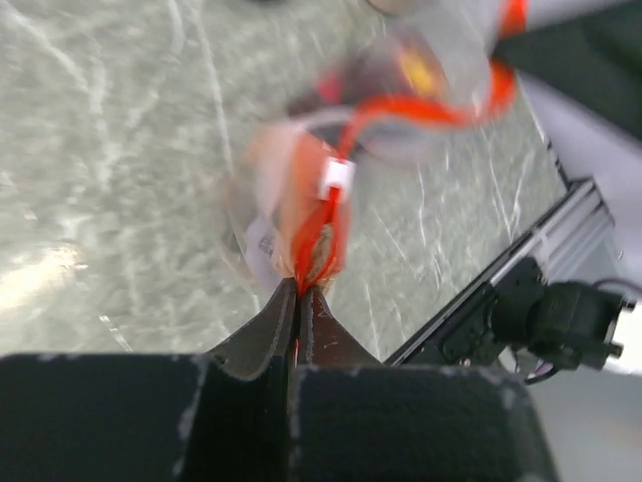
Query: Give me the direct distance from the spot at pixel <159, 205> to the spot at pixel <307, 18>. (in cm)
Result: approx 26.0 cm
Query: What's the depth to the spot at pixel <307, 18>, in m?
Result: Depth: 0.428 m.
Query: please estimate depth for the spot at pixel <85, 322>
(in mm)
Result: Estimated at 329 mm.
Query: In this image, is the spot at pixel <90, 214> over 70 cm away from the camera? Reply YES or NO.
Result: NO
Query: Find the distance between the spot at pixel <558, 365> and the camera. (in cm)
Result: I'd say 39.7 cm.
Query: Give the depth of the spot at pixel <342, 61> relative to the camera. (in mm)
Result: Roughly 443 mm.
